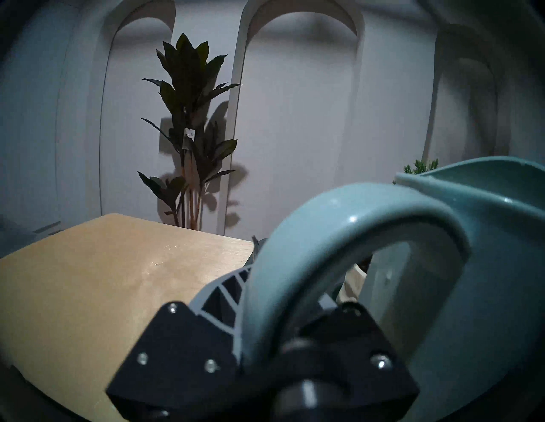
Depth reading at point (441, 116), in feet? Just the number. 4.3
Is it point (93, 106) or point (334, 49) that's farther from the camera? point (93, 106)
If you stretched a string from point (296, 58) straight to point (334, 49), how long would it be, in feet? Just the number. 0.9
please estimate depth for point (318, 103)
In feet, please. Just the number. 4.6
